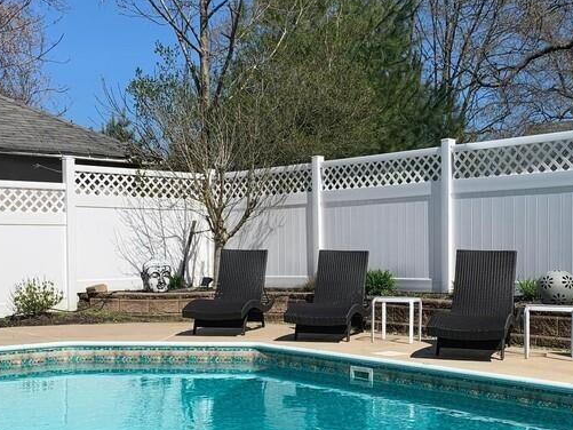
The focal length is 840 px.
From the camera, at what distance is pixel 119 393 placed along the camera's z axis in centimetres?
833

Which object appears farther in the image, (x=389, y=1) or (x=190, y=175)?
(x=389, y=1)

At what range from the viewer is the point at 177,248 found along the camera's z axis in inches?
574

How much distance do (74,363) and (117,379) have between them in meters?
0.91

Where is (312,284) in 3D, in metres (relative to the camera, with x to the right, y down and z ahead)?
(0.40, 1.04, 12.56)

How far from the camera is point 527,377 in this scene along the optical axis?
280 inches

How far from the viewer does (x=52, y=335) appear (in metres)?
10.8

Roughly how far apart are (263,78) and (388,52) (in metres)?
3.12

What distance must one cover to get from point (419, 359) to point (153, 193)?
714 cm

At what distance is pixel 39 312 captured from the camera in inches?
498

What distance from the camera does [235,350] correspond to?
961 cm

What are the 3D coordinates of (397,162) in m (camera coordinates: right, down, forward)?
(1.55, -0.72, 11.67)

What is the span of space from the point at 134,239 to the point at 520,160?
22.0 feet

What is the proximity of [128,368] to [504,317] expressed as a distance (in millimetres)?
4349

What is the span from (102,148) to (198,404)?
9634mm

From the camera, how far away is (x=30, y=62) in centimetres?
2823

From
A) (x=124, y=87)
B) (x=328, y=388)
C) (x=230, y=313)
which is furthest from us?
(x=124, y=87)

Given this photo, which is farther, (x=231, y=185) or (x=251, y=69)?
(x=251, y=69)

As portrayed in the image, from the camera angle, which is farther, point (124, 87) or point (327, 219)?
point (124, 87)

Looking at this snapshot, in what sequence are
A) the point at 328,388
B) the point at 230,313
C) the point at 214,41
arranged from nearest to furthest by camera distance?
the point at 328,388 → the point at 230,313 → the point at 214,41

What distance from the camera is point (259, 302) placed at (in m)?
10.9

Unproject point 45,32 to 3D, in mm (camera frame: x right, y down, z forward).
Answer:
(-7834, -5907, 28268)

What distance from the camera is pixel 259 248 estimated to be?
537 inches
